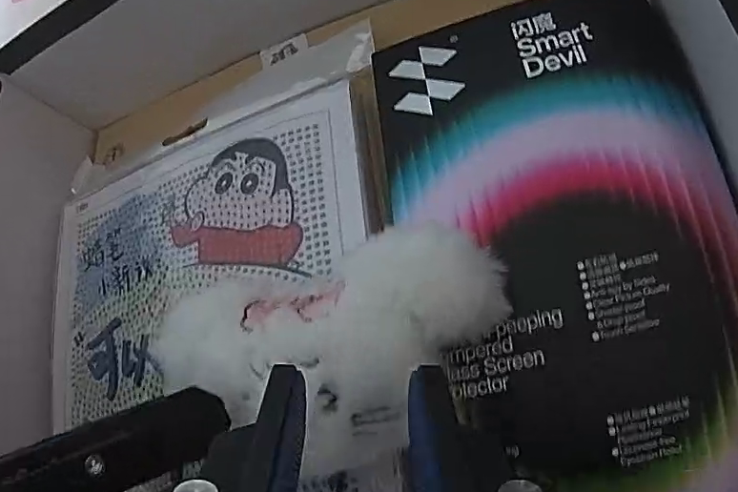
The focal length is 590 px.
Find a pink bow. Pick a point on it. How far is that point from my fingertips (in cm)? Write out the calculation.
Where the fingertips would meet: at (359, 389), depth ≈ 12.9 cm
Pink bow: at (354, 313), depth ≈ 14.9 cm
Forward = object depth - fingertip depth = 14.9 - 12.9 = 2.0 cm
Right of the fingertips ≈ -0.1 cm
Down from the fingertips ≈ -1.5 cm
Straight-line distance = √(forward² + right² + down²) = √(2.0² + (-0.1)² + (-1.5)²) = 2.5 cm
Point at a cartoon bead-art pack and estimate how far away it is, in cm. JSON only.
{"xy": [211, 236], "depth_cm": 21.6}
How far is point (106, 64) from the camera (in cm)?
26.0
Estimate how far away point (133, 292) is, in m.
0.231
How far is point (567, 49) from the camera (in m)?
0.174
